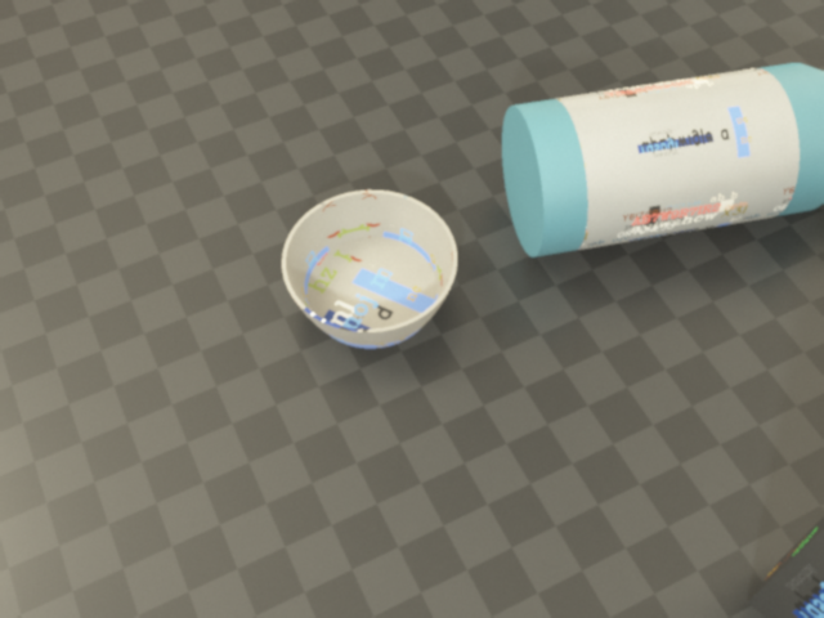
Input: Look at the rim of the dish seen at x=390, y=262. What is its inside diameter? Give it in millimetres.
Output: 57
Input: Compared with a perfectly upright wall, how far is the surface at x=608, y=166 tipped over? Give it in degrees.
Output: 52
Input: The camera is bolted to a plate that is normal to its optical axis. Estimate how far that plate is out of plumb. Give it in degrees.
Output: 57
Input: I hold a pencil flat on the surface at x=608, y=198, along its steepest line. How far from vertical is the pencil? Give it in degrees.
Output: 29
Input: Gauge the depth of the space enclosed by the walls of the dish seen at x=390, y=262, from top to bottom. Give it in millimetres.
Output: 18
